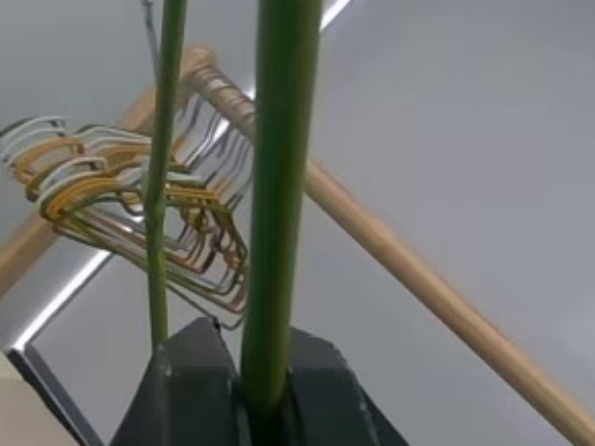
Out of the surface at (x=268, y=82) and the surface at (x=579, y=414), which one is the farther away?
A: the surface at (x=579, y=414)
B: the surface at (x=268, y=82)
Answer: A: the surface at (x=579, y=414)
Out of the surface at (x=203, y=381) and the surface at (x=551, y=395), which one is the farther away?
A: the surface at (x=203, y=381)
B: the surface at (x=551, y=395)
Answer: B: the surface at (x=551, y=395)
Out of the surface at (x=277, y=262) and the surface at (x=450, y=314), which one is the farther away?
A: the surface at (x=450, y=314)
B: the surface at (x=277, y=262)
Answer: A: the surface at (x=450, y=314)
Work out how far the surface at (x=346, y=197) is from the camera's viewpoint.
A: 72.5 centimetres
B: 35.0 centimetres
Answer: A: 72.5 centimetres
